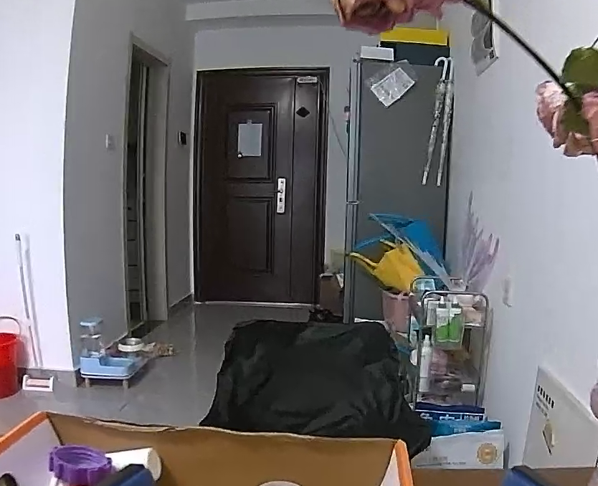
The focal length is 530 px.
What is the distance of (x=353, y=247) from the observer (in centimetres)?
297.0

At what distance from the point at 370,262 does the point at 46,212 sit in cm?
169.0

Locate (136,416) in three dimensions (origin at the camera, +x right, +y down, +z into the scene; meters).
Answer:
(-0.765, 0.781, 2.304)

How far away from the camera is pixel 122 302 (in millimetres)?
3404

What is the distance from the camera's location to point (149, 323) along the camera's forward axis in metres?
3.891

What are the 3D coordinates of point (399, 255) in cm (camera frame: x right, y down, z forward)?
(48.2, 5.5, 254.1)

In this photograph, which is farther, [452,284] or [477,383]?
[452,284]

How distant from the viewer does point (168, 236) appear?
13.810 ft

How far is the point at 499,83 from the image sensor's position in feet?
6.128

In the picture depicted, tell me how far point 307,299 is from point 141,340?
1850 mm

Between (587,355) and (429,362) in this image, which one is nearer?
(587,355)

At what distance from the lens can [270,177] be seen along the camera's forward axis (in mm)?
4678

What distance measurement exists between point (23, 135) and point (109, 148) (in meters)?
0.666

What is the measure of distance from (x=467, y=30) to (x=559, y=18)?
4.001 ft

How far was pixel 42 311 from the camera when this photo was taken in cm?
261.8

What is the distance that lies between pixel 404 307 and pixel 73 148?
1.894 meters

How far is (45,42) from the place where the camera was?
2.482 m

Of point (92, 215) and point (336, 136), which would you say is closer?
point (92, 215)

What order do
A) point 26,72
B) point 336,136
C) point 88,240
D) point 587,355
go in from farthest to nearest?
point 336,136
point 88,240
point 26,72
point 587,355

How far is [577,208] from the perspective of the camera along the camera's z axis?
1154 millimetres

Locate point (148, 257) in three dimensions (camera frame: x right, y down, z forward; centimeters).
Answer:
(-113.3, 8.6, 393.7)

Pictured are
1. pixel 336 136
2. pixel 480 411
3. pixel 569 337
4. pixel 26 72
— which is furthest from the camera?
pixel 336 136

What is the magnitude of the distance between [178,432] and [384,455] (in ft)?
0.569
